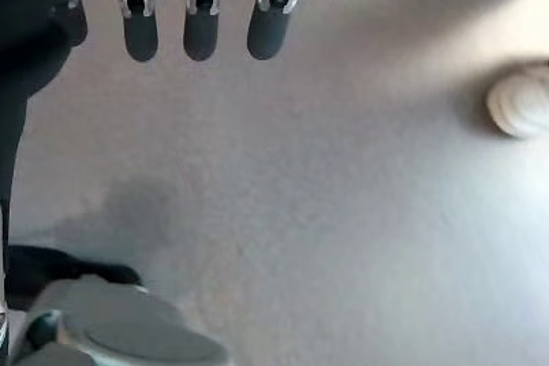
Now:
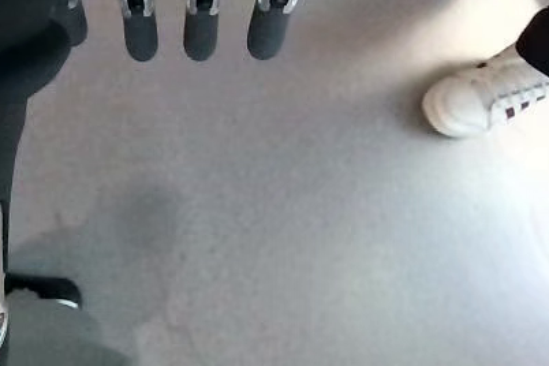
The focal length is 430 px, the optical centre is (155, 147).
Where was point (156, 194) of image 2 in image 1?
[212, 187]
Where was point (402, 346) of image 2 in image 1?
[461, 350]
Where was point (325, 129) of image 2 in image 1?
[385, 125]
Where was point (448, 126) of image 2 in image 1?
[514, 126]
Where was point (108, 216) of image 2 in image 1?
[165, 207]
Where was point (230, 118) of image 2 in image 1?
[286, 112]
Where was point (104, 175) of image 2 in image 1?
[161, 167]
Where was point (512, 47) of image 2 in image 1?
out of view
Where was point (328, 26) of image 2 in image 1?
[389, 20]
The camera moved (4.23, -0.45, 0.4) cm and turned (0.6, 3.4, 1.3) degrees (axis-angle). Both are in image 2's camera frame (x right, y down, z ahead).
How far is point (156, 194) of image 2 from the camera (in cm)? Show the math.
Match in image 1: (212, 187)
Lens distortion: small
Without the rotation = (212, 187) rotated by (-0.6, -3.4, -1.3) degrees = (187, 190)
Parallax in x = 187 - 156 = 31 px
Pixels from centre = 187 - 155 = 32 px
Depth = (focal length × move right - pixels from centre × move ahead) / parallax = (430 × 4.23 - 32 × 0.4) / 31 = (1818.9 - 12.8) / 31 = 1806.1 / 31 = 58.3 cm
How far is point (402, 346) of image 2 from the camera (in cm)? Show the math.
Match in image 1: (461, 350)
Lens distortion: small
Without the rotation = (461, 350) rotated by (-0.6, -3.4, -1.3) degrees = (430, 341)
Parallax in x = 430 - 402 = 28 px
Pixels from centre = 430 - 155 = 275 px
Depth = (focal length × move right - pixels from centre × move ahead) / parallax = (430 × 4.23 - 275 × 0.4) / 28 = (1818.9 - 110) / 28 = 1708.9 / 28 = 61.0 cm
